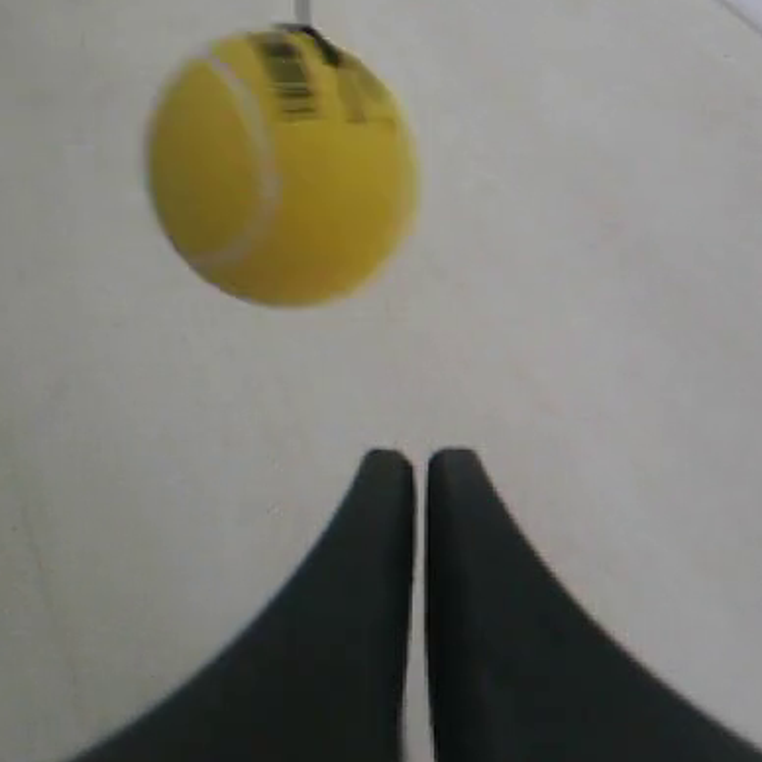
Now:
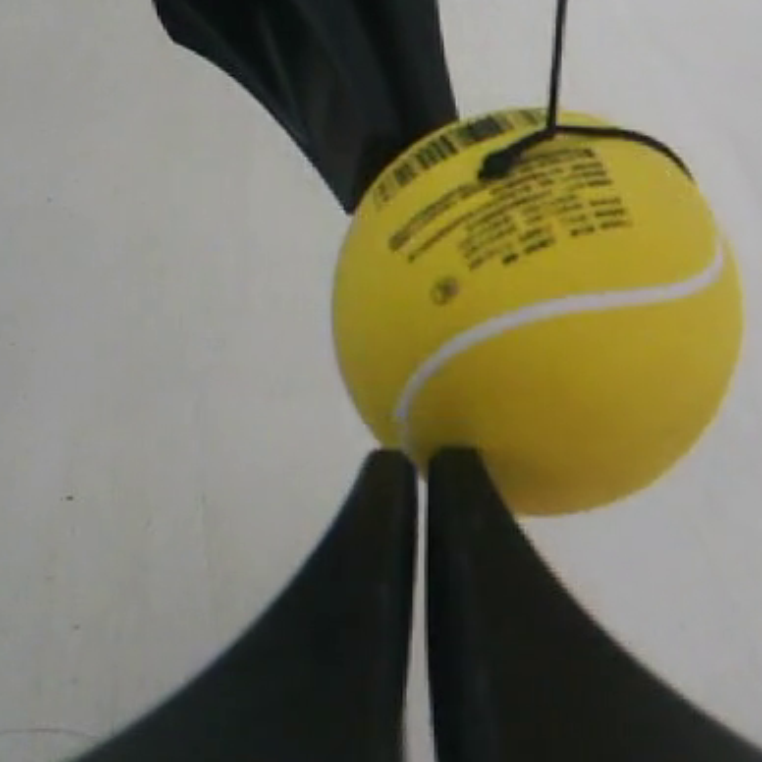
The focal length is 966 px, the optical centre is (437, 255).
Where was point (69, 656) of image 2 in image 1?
out of view
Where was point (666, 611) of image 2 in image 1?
[356, 391]
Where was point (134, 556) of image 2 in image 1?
out of view
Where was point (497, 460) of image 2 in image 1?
moved
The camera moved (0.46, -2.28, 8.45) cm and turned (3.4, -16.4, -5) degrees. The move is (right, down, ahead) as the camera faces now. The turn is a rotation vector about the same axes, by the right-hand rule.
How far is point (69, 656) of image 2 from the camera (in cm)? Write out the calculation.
In image 1: out of view, so can't triangulate
Estimated depth ≈ 24.8 cm
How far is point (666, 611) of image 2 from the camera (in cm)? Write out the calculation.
In image 1: (356, 391)
Lens distortion: small
Without the rotation = (356, 391) rotated by (-3.4, 16.4, 5) degrees = (621, 457)
Parallax in y = 457 − 611 = -154 px
Pixels from centre = 457 − 255 = 202 px
Depth = (focal length × move down − pixels from centre × move ahead) / parallax = (966 × (-2.28) − 202 × 8.45) / (-154) = (-2202.48 − 1706.9) / (-154) = -3909.38 / (-154) = 25.4 cm
